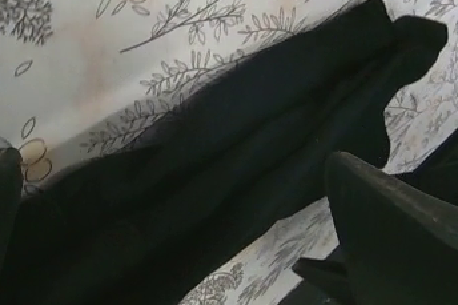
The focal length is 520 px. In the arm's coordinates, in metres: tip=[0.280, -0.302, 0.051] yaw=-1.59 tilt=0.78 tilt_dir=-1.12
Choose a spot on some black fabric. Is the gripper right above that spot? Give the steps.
Black fabric: pixel (132, 228)
Where the gripper would land: (109, 115)
Offset right in the picture ≈ -0.003 m
Offset up in the picture ≈ -0.036 m
Picture right, in the arm's axes = (cos(yaw), sin(yaw)) = (cos(-1.59), sin(-1.59)) = (-0.019, -1.000)
Picture up, in the arm's axes = (-sin(yaw), cos(yaw)) = (1.000, -0.019)
Move = offset right × picture right + offset up × picture up = -0.003 × (-0.019, -1.000) + (-0.036) × (1.000, -0.019) = (-0.036, 0.004) m
Goal = tip + move = (0.280, -0.302) + (-0.036, 0.004) = (0.244, -0.298) m
Length of the move = √((-0.036)² + 0.004²) = 0.036 m
Lined up (within 0.02 m)? 0.036 ≥ 0.02, so no
